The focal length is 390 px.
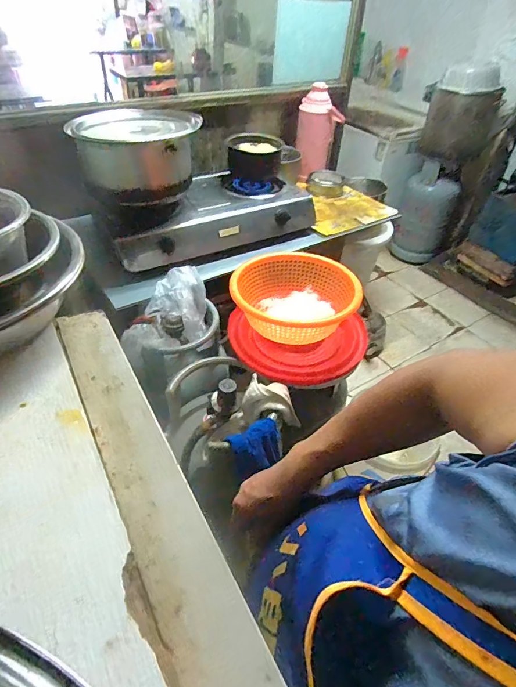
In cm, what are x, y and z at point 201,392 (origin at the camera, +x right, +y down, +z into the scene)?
(-14.7, 12.8, 100.5)

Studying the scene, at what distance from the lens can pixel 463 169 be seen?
1940mm

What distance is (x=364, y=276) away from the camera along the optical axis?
175.6 cm

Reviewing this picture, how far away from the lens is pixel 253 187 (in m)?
1.368

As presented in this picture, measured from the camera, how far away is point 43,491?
0.208m

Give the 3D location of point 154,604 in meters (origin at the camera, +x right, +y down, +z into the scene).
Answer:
(-0.050, 0.128, 0.189)

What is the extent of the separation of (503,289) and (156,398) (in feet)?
6.462

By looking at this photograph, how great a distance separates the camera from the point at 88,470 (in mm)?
217

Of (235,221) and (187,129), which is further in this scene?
(235,221)

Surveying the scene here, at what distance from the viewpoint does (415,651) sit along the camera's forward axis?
211 millimetres

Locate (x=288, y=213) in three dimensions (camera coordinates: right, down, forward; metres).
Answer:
(0.105, -0.446, 1.328)

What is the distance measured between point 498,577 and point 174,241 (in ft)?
3.861

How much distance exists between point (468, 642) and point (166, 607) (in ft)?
0.479

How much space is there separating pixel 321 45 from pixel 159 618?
191.4cm

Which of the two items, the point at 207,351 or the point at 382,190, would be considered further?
the point at 382,190

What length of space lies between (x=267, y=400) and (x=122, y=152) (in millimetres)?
740

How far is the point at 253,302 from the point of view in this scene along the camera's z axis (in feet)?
3.470

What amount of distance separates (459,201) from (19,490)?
2.443 m

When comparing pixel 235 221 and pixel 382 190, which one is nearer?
pixel 235 221

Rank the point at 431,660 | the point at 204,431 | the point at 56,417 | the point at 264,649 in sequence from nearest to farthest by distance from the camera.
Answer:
the point at 264,649, the point at 431,660, the point at 56,417, the point at 204,431

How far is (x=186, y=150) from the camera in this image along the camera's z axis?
1.073 m

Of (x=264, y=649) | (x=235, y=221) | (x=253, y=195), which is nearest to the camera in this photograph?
(x=264, y=649)

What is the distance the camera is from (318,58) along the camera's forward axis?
1568 millimetres
